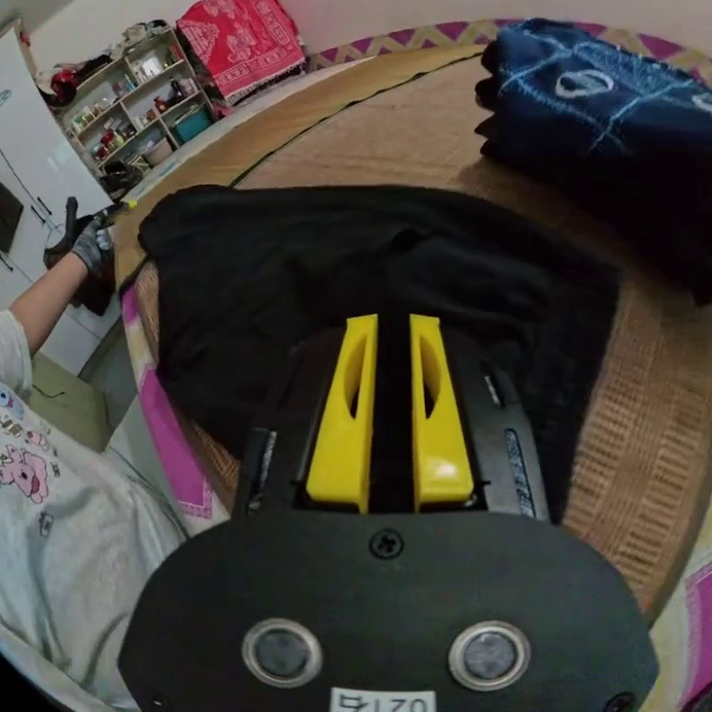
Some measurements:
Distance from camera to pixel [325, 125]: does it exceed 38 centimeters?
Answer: Yes
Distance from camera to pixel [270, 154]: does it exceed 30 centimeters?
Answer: Yes
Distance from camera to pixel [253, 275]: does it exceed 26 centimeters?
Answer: Yes
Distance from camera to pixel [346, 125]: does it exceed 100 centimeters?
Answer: No
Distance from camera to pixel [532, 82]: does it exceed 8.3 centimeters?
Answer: Yes
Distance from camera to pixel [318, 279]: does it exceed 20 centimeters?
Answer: Yes
